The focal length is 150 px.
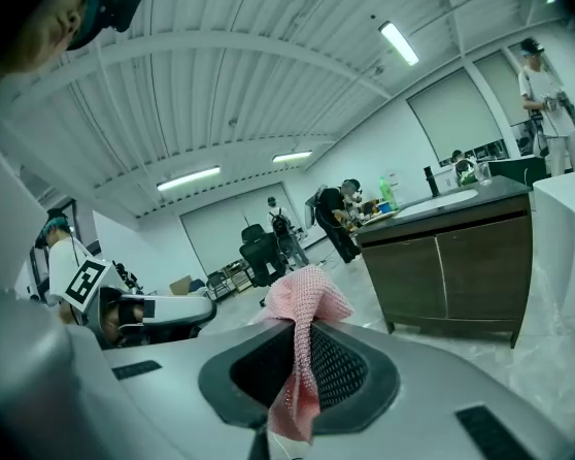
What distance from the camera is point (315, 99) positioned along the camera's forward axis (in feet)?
8.027

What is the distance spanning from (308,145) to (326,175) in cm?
122.6

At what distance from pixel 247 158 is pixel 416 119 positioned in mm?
4024

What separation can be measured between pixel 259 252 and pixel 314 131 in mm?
3376

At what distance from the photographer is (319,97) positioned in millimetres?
2411

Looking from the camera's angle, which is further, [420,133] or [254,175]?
[254,175]

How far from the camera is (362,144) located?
12.035 feet

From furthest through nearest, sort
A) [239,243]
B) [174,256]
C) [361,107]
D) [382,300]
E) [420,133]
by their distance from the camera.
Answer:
1. [239,243]
2. [174,256]
3. [361,107]
4. [420,133]
5. [382,300]

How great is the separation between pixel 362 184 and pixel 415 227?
4089 millimetres

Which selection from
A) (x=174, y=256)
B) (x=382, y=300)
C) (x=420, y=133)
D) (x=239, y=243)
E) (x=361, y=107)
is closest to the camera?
(x=382, y=300)

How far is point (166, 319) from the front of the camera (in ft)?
0.407

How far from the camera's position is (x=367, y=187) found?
3.970 metres

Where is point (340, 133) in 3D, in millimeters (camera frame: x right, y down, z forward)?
(1433, -2731, 3905)

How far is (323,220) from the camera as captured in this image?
2.389 m

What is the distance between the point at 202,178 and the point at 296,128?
2.476 m

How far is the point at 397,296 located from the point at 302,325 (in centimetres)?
88.6

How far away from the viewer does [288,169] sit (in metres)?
5.219

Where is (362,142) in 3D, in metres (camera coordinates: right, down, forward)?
(1.943, -2.367, 3.653)

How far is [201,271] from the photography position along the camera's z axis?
394.8 cm

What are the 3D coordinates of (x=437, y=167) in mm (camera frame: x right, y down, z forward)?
(3224, -1449, 2459)

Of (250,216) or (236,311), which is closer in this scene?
(236,311)

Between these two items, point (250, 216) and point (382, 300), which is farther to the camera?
point (250, 216)

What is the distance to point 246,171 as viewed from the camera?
4351mm
